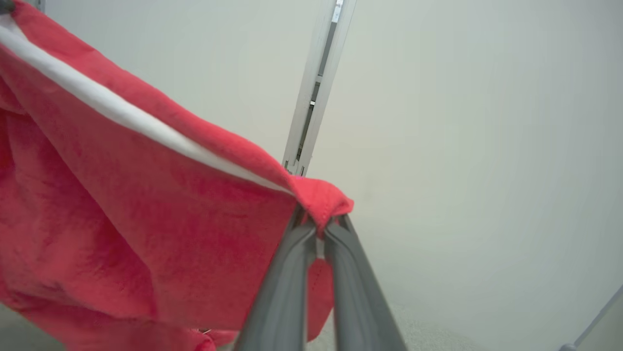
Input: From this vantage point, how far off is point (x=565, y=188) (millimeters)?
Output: 590 millimeters
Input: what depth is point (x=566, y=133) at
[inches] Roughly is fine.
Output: 22 inches
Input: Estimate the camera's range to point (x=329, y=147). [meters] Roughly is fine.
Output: 0.69 meters
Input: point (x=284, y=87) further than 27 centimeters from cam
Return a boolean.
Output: True
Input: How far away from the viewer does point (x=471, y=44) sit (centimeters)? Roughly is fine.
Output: 56 centimeters
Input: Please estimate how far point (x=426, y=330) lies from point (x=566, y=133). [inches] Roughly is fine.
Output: 23 inches
